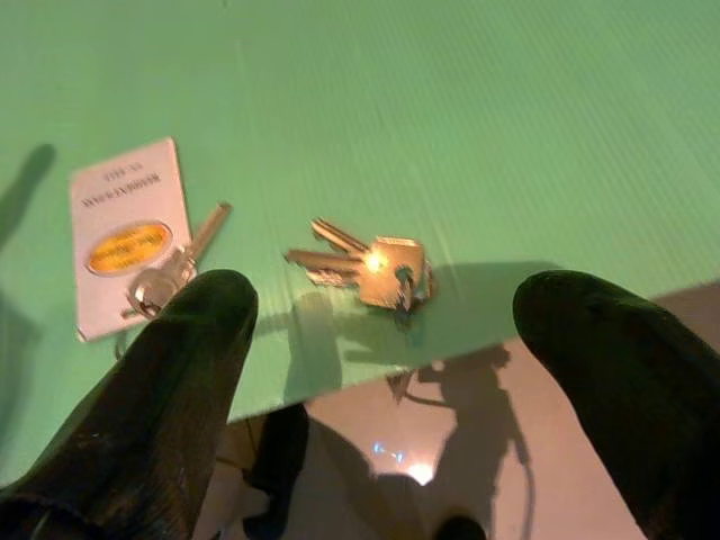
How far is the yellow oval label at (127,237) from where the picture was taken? 0.193 meters
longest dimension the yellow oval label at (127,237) 0.039 meters
